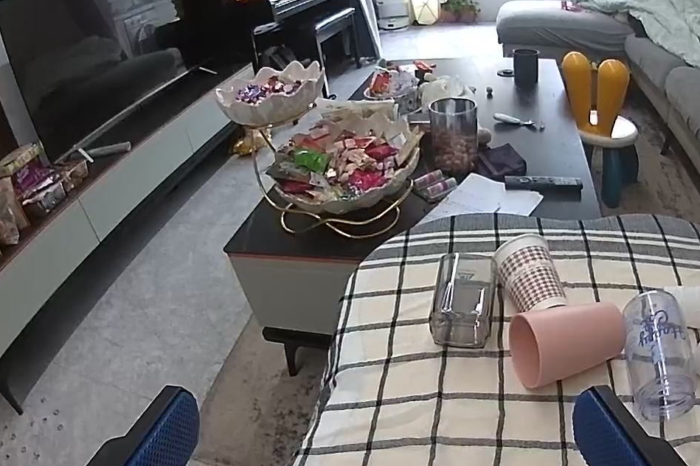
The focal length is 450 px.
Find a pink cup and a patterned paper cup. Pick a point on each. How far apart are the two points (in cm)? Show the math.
Pink cup: at (565, 343), depth: about 38.7 cm
Patterned paper cup: at (532, 271), depth: about 46.6 cm
Offset in the image plane: about 6.5 cm
Depth offset = 46.6 - 38.7 = 7.9 cm
Distance = sqrt(offset in the image plane^2 + depth offset^2) = sqrt(6.5^2 + 7.9^2) = 10.2 cm
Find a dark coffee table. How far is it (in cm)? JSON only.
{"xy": [546, 144], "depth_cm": 99.5}
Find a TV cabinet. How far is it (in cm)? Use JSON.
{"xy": [45, 240], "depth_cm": 113.0}
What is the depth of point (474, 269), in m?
0.536
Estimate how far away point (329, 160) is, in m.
0.821
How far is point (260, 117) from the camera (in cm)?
67.8
